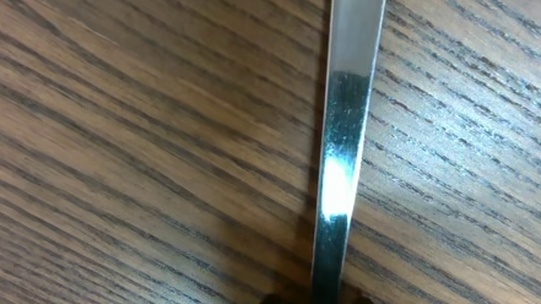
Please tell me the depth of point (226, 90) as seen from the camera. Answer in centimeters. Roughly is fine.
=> Estimated at 9 cm.
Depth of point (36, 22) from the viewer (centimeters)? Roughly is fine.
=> Its depth is about 9 cm.
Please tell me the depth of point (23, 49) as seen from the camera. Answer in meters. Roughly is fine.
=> It's roughly 0.09 m from the lens.
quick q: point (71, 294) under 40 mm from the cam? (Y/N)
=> N
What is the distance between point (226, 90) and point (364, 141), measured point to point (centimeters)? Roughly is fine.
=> Around 3 cm.
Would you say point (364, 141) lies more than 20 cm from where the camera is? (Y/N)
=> N
